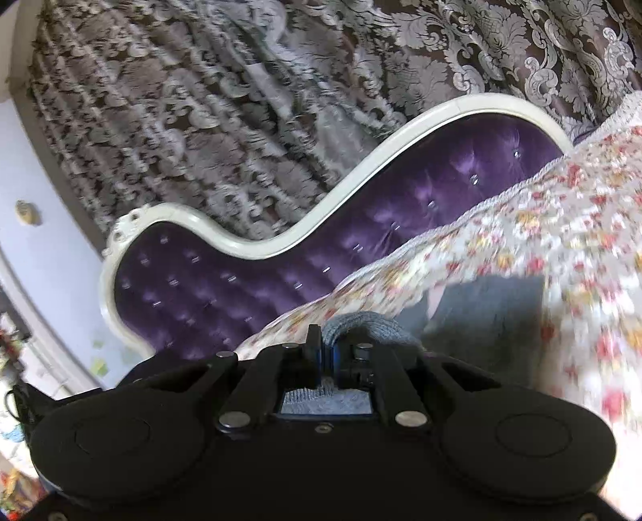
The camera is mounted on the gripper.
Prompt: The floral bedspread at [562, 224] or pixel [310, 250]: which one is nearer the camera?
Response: It looks like the floral bedspread at [562, 224] is nearer.

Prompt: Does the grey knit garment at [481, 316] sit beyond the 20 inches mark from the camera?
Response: nope

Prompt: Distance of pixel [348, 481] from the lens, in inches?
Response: I'd estimate 1.6 inches.

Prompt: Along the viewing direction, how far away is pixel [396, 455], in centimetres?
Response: 4.7 centimetres or so.

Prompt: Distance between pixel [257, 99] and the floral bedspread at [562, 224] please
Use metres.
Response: Best guess: 0.630 metres.

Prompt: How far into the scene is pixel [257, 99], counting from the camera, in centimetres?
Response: About 58.7 centimetres from the camera.

